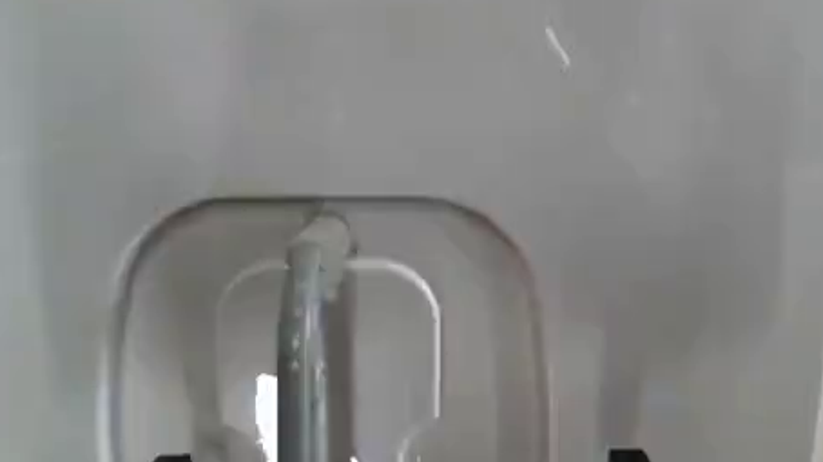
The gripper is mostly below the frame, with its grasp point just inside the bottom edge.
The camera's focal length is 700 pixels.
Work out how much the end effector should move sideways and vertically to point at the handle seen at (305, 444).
Left 2.3 centimeters, up 0.1 centimeters
